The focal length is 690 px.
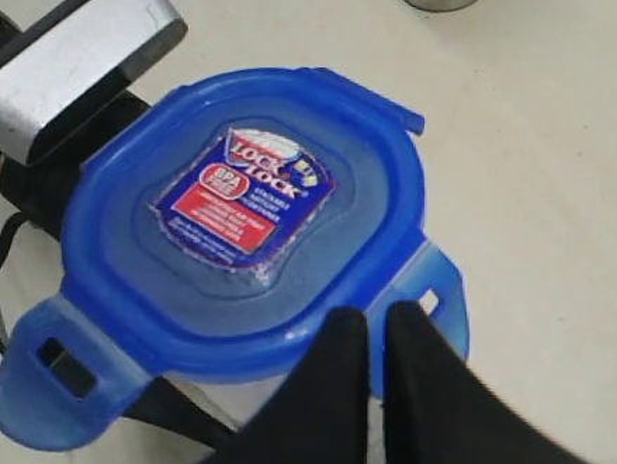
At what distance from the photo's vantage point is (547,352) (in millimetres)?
305

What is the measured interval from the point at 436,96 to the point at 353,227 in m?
0.27

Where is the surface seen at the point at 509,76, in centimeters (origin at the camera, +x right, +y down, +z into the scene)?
(11.7, -9.0, 39.5)

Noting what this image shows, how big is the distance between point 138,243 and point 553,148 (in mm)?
272

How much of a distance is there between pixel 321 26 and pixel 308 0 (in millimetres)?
28

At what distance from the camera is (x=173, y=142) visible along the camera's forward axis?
16.6 centimetres

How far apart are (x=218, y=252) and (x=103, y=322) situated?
27 mm

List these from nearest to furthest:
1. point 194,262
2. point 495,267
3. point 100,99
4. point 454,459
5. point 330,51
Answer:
1. point 454,459
2. point 194,262
3. point 100,99
4. point 495,267
5. point 330,51

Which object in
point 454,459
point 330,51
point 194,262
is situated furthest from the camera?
point 330,51

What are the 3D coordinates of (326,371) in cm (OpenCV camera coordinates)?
(0.2, 1.8, 9.1)

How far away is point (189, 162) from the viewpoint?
161mm

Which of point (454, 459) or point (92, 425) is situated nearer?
point (454, 459)

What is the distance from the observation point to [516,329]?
0.31 m

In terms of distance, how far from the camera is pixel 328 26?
44.1 centimetres

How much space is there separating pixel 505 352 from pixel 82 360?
0.21 meters

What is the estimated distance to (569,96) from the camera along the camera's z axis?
381 millimetres

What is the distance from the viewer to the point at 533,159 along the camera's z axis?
361 millimetres

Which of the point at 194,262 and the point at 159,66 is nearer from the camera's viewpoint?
the point at 194,262

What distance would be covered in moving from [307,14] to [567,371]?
27.7 centimetres

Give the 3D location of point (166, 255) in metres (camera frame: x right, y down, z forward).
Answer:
(-0.030, 0.005, 0.150)

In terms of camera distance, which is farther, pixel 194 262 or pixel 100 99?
pixel 100 99

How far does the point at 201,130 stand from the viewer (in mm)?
166

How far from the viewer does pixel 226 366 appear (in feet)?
0.45
